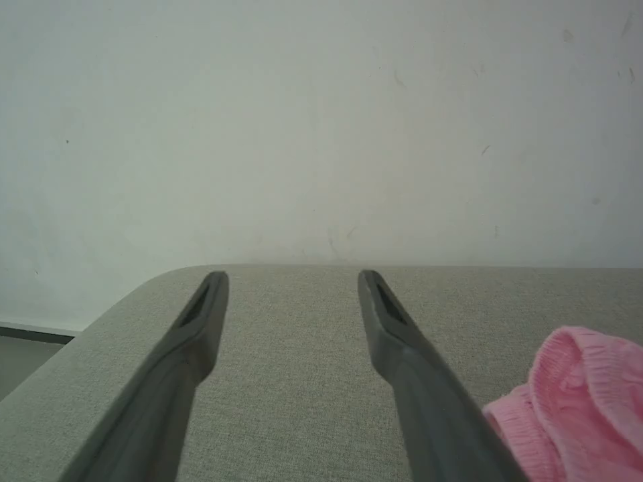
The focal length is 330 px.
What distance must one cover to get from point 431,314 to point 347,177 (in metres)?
0.257

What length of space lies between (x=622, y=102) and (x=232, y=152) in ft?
1.732

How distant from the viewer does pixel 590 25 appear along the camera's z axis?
36.6 centimetres

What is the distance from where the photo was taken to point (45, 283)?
79.2 cm

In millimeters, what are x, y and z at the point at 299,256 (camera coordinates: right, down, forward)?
(-41, 27, 594)

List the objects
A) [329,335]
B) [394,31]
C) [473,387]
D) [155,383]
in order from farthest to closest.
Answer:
[394,31], [329,335], [473,387], [155,383]

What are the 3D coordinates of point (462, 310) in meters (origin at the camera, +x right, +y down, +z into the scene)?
(0.135, 0.066, 0.322)

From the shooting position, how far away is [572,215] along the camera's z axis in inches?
18.51

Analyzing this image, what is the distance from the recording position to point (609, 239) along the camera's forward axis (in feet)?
1.555

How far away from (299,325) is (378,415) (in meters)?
0.127

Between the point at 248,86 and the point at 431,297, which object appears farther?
the point at 248,86

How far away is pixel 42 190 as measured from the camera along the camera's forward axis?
644mm

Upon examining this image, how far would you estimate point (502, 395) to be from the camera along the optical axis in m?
0.234

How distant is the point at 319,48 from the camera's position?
42.7 centimetres

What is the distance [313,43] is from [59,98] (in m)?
0.461

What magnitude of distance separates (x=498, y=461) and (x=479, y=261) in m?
0.527

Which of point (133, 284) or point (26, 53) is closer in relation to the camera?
point (26, 53)

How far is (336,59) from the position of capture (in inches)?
16.91

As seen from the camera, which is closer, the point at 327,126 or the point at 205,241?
the point at 327,126

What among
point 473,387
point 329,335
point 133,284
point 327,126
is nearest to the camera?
point 473,387

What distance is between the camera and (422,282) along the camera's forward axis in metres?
0.374

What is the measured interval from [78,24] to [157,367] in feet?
2.101

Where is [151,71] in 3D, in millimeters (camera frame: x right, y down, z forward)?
(-262, -262, 482)
